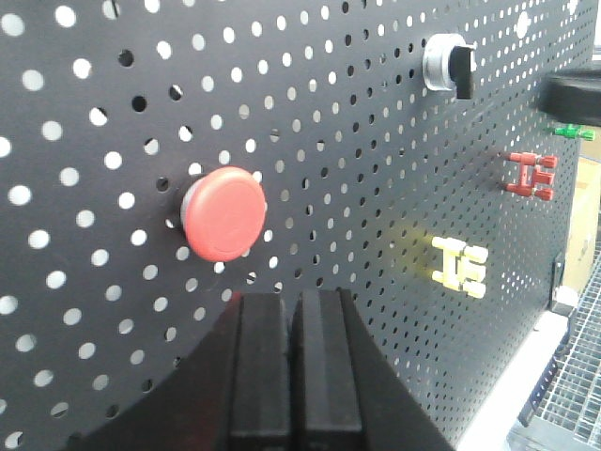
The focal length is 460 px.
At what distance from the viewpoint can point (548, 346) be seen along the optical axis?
674mm

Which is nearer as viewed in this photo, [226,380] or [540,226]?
[226,380]

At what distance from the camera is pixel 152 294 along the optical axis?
0.635ft

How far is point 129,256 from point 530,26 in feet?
1.402

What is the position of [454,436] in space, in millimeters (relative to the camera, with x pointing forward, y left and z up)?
(520, -182, -260)

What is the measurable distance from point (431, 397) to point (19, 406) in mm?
382

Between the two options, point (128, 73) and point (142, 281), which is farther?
point (142, 281)

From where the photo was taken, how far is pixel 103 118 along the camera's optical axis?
16.5 cm

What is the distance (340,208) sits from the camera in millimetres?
280

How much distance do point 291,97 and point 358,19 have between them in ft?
0.213

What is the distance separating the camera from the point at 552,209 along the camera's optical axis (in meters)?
0.613

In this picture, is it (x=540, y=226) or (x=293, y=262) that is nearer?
(x=293, y=262)

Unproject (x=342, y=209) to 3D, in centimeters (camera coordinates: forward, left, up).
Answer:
(28.2, -3.2, -0.3)

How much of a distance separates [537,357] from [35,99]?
71.3cm

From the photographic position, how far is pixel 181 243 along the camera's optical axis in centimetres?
19.9

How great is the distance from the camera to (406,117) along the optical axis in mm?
307

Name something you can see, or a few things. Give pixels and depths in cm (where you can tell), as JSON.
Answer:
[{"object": "red button", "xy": [223, 213], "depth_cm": 18.5}, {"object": "red clip", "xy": [531, 176]}, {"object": "toggle switch", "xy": [449, 67], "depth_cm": 29.8}]

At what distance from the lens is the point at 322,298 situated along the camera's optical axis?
10.2 cm
